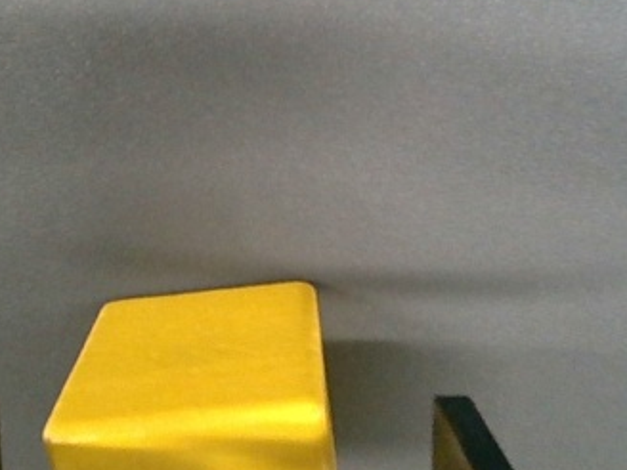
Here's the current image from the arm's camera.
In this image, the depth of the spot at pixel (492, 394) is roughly 18.6 centimeters.
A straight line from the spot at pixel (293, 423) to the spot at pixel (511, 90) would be 8.3 centimeters long.
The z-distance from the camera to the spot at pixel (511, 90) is 15.8 centimeters.
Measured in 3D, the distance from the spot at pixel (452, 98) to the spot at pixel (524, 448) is 9.0 centimeters.
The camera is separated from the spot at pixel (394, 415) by 18.7 centimeters.
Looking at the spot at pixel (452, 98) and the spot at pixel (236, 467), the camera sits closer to the spot at pixel (236, 467).
